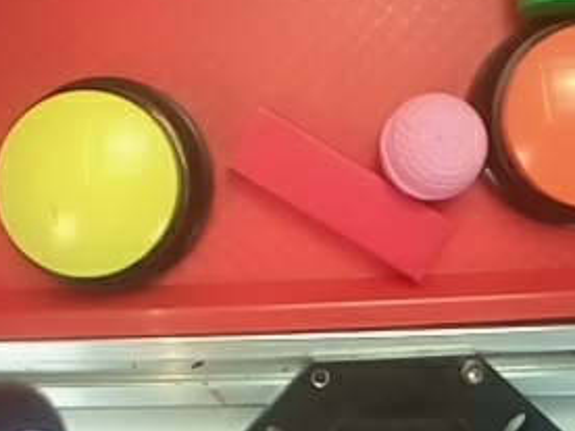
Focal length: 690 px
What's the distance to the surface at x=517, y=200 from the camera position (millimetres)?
Approx. 268 millimetres
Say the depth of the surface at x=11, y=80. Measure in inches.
Approx. 11.8 inches
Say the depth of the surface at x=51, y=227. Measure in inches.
Approx. 10.5 inches
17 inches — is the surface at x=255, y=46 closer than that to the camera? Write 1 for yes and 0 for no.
1
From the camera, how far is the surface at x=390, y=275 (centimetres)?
Approx. 28.8 centimetres
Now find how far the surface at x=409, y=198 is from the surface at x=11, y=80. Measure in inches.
Approx. 7.0 inches
